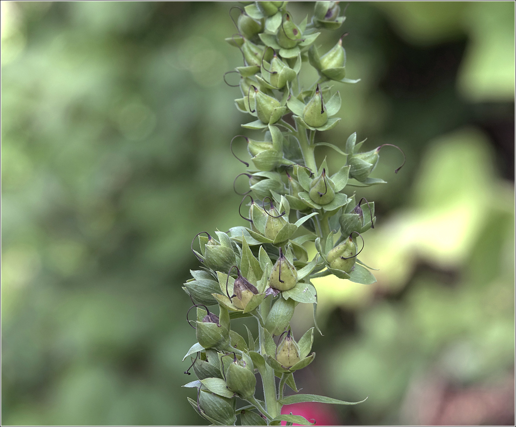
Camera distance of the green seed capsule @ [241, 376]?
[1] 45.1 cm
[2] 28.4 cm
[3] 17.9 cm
2
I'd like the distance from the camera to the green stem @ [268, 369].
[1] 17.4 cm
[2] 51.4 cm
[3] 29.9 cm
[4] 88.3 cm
3
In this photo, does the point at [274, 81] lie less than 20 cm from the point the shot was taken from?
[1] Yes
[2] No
2
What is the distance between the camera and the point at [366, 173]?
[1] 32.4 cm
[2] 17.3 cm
1
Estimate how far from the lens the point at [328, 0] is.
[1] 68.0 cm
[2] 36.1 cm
2
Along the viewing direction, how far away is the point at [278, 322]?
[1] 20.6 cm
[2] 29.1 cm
2
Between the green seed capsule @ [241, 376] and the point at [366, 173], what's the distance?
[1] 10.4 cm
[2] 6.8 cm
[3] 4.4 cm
1
